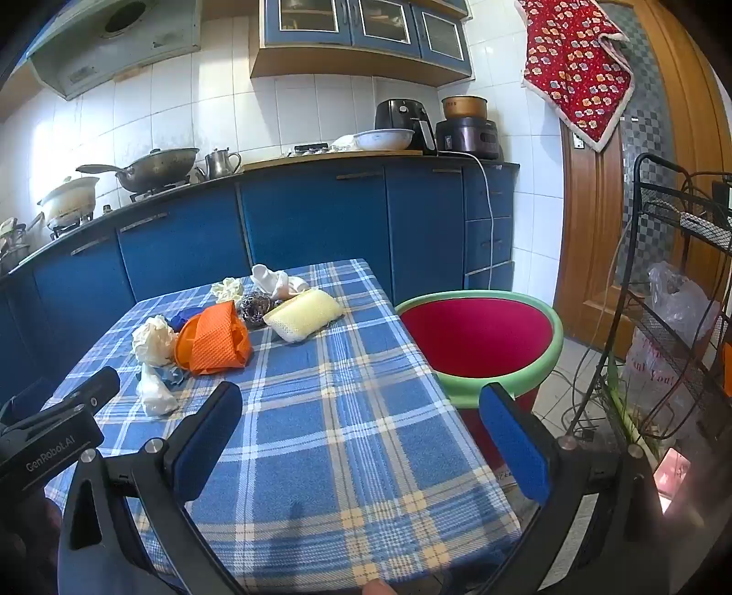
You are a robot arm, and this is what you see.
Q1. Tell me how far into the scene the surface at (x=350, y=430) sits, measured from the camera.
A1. Its depth is about 19 cm.

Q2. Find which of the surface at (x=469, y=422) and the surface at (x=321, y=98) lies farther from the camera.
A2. the surface at (x=321, y=98)

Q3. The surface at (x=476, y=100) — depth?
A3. Looks like 96 cm.

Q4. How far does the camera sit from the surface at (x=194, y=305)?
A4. It's 47 cm away.

